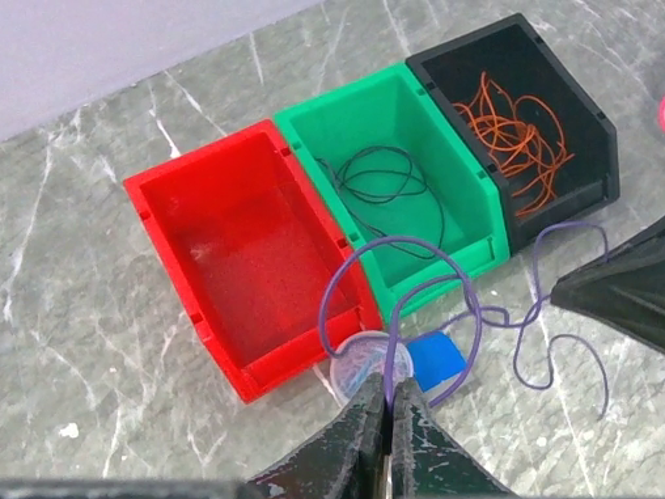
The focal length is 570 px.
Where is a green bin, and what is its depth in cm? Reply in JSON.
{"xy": [378, 111], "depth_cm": 49.1}
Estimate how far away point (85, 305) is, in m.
0.457
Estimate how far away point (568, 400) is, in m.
0.467
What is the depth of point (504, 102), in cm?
53.4
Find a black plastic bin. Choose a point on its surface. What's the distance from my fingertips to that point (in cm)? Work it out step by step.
Where the fingertips would meet: at (394, 384), depth: about 14.9 cm
Black plastic bin: at (505, 51), depth: about 50.6 cm
Ahead = object depth - fingertip depth = 50.6 - 14.9 = 35.7 cm
Right of the fingertips: about 8.6 cm
Down from the fingertips: about -25.7 cm
Total distance = sqrt(ahead^2 + right^2 + down^2) = sqrt(35.7^2 + 8.6^2 + (-25.7)^2) = 44.8 cm
